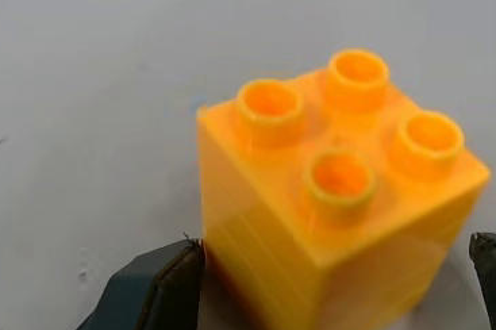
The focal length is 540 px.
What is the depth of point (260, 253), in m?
0.082
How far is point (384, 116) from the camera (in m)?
0.087
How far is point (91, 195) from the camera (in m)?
0.115
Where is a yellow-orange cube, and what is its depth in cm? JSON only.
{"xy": [339, 188], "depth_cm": 7.5}
